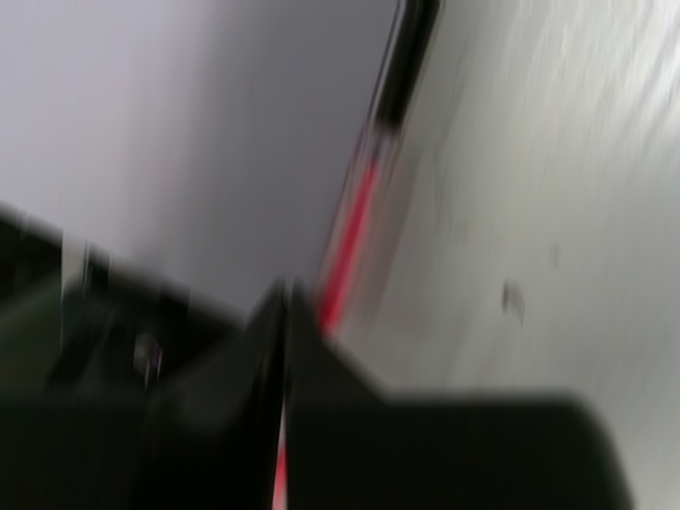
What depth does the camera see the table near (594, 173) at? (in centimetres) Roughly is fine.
12 centimeters.
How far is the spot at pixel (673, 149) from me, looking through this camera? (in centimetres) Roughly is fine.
11 centimeters.
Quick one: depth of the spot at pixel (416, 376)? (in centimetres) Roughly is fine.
15 centimeters.
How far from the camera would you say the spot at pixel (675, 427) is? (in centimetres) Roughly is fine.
13 centimeters.
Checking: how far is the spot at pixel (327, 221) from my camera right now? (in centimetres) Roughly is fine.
14 centimeters.
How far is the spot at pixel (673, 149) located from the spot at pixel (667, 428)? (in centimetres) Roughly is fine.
7 centimeters.
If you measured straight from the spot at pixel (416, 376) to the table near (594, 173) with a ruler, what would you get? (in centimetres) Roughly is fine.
7 centimeters.
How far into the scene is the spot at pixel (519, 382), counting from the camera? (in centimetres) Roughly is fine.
14 centimeters.
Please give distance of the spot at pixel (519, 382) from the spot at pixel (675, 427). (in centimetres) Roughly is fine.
4 centimeters.
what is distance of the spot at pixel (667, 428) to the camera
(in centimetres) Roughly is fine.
13 centimeters.
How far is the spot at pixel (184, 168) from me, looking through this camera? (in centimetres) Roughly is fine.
15 centimeters.
